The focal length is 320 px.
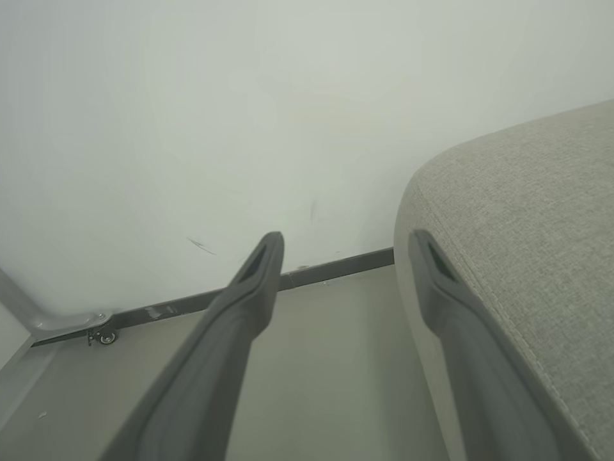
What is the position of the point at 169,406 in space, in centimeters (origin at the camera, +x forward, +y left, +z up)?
(6.0, 2.7, -3.4)

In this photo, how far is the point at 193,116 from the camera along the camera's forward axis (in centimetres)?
60.2

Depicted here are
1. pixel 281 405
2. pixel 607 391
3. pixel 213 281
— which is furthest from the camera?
pixel 213 281

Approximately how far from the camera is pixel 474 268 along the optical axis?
21.6cm

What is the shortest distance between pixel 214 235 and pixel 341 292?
0.32 meters

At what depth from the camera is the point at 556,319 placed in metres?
0.15

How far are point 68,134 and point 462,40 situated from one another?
28.24 inches

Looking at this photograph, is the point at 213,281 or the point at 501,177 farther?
the point at 213,281

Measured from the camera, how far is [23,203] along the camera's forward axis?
702mm

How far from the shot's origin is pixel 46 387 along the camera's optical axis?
0.76m

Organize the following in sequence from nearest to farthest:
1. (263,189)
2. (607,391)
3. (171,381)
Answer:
(171,381) → (607,391) → (263,189)

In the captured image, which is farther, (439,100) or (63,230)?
(63,230)

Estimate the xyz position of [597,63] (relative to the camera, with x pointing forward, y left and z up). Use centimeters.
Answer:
(51.5, -50.1, 29.0)

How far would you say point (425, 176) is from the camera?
345 mm

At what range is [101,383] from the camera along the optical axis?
717 millimetres

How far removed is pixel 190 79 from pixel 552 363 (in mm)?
624

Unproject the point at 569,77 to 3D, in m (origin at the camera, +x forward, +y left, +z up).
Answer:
(0.531, -0.460, 0.269)

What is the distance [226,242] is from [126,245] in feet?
0.75

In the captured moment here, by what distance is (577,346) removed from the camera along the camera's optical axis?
139 millimetres

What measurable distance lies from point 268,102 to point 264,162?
112 mm

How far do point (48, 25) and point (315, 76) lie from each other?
434mm

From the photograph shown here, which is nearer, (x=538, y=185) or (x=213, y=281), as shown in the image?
(x=538, y=185)

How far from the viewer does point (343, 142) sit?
614mm
